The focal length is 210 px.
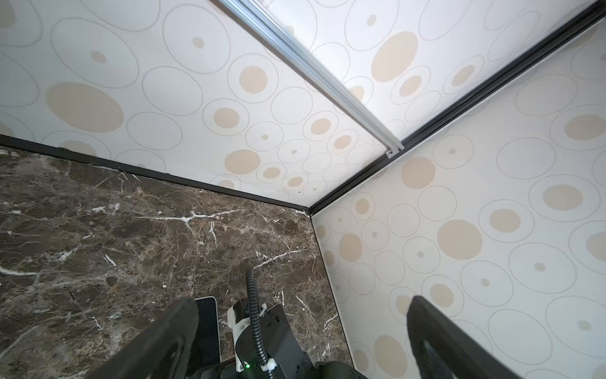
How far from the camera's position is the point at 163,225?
1.590ft

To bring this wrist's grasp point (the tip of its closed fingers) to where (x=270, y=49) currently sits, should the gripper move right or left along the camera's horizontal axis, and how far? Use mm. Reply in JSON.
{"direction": "left", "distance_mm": 54}

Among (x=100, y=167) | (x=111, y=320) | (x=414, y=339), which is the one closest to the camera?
(x=414, y=339)

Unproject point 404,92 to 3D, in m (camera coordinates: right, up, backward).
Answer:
(0.280, 0.244, -0.570)

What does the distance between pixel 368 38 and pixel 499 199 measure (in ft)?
1.707

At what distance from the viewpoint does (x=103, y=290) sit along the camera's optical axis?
0.363 meters

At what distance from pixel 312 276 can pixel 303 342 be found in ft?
0.631

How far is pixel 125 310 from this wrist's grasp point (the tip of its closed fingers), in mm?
437

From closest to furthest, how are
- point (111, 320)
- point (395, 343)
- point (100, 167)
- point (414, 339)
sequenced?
1. point (414, 339)
2. point (111, 320)
3. point (100, 167)
4. point (395, 343)

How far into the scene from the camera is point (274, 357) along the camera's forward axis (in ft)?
0.764

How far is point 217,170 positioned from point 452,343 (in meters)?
0.642

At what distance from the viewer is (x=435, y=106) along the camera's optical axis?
651mm

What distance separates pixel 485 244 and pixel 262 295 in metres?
0.611

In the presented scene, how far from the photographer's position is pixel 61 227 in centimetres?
36.6

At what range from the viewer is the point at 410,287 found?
0.667 m

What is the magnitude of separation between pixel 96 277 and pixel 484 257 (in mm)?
866

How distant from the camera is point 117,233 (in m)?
0.417

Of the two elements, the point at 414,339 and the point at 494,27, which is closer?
the point at 414,339

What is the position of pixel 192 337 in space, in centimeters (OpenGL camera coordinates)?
(-4.8, -6.2, -9.5)

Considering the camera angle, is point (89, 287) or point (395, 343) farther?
point (395, 343)

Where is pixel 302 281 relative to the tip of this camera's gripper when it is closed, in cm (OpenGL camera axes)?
(0.7, -23.3, -60.0)

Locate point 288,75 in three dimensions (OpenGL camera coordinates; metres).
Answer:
(-0.025, 0.226, -0.451)

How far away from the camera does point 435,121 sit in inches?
27.02

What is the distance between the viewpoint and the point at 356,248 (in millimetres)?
817

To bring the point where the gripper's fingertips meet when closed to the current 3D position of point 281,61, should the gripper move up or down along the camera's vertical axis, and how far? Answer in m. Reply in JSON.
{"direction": "up", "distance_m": 0.288}

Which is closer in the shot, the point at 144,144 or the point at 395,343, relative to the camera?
the point at 144,144

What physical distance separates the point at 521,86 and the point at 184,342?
0.879m
